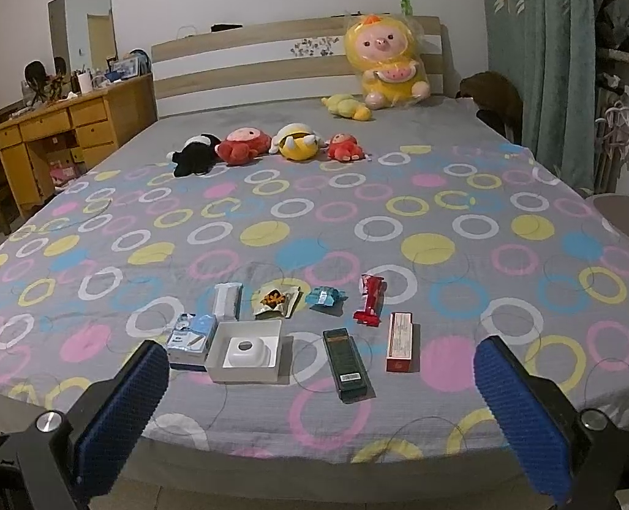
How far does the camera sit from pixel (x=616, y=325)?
That's 470 mm.
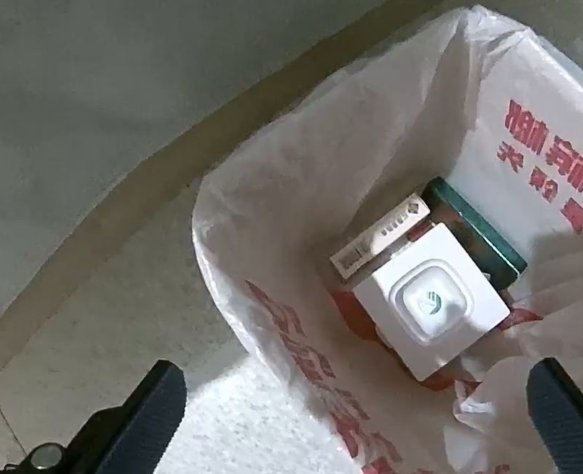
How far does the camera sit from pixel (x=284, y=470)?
That's 395 mm.
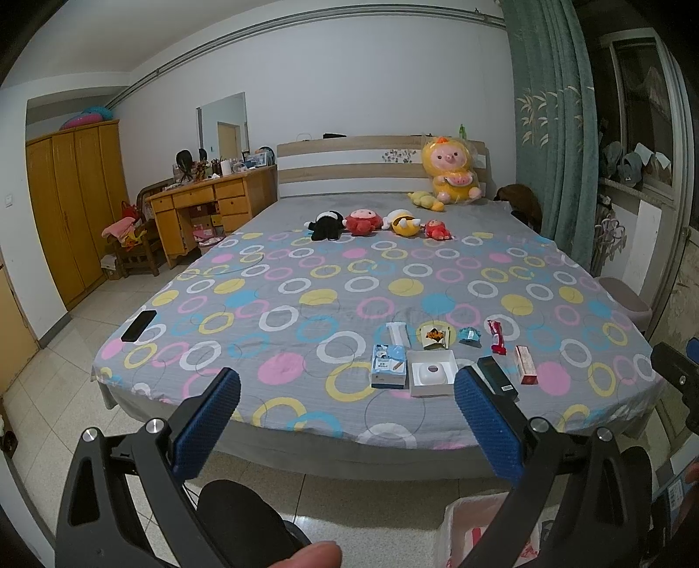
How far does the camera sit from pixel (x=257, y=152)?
That's 2052 mm.
